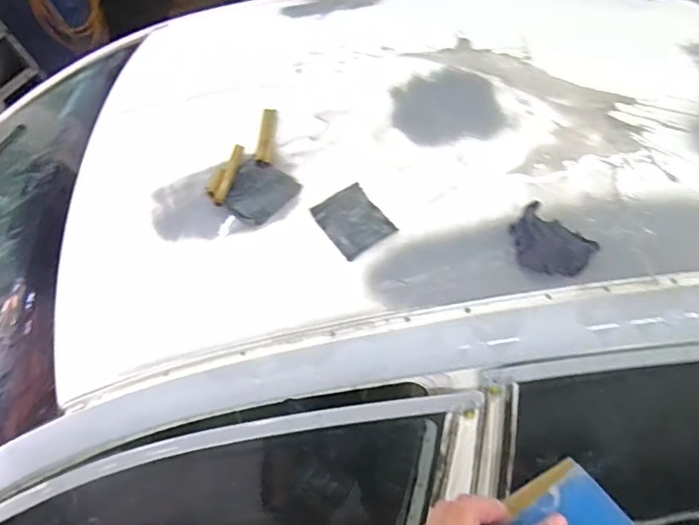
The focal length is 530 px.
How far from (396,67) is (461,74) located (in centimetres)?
12.1

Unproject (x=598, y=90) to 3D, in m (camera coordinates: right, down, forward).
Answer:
(0.442, -0.305, 0.945)

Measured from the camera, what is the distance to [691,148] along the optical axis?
842mm

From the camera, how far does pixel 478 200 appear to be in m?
0.809

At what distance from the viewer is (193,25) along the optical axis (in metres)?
1.260

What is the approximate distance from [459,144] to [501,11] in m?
0.421

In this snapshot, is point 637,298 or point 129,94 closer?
point 637,298

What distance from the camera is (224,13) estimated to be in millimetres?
1260

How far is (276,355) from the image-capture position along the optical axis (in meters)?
0.725

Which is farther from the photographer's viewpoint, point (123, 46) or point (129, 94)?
point (123, 46)

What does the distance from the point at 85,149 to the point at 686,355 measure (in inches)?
43.67

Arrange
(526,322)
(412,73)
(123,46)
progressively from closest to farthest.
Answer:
(526,322)
(412,73)
(123,46)

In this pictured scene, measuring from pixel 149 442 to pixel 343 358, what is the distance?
0.294 metres

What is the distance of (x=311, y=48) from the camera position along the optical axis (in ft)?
3.563

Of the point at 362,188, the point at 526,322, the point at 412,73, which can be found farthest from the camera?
the point at 412,73

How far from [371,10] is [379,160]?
1.552ft

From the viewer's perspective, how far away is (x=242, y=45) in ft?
3.889

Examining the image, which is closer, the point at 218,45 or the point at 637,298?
the point at 637,298

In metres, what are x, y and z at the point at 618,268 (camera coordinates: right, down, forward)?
(0.373, 0.008, 0.739)

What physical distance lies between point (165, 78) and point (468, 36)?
25.87 inches

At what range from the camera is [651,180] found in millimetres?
817

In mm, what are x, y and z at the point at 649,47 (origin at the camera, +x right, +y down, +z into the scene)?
(579, -415, 1029)

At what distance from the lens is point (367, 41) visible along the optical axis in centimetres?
108.0
